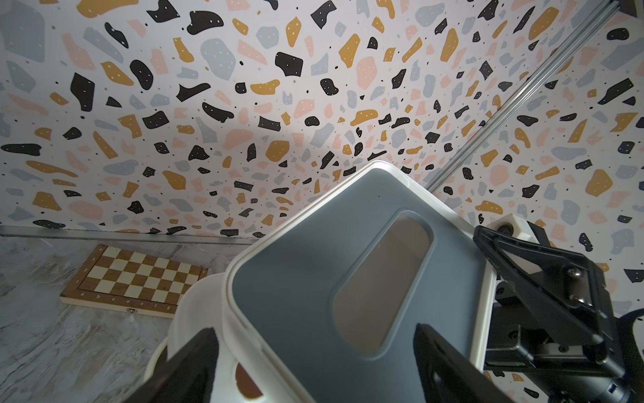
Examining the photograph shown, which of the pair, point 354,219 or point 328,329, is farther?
point 354,219

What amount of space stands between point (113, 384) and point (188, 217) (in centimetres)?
35.8

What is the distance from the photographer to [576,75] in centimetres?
59.2

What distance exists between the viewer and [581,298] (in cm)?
14.2

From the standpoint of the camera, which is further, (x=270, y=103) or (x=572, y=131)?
(x=572, y=131)

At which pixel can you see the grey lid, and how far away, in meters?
[313,278], 0.137 meters

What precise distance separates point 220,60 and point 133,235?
1.612 feet

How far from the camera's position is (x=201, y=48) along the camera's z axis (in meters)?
0.380

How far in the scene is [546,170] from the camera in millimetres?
628

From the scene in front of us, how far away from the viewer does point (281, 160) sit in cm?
60.0

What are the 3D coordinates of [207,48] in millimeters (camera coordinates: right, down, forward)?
(-188, -257, 383)

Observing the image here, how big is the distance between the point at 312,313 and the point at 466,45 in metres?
0.675

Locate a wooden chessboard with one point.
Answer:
(132,283)

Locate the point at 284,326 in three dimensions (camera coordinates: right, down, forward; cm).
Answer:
(-1.7, 5.5, 11.4)

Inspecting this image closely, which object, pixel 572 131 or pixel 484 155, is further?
pixel 484 155

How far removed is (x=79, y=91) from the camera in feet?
1.214

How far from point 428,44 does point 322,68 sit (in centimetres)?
24.9

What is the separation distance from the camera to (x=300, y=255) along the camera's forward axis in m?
0.142

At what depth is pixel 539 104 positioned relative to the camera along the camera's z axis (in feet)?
2.124
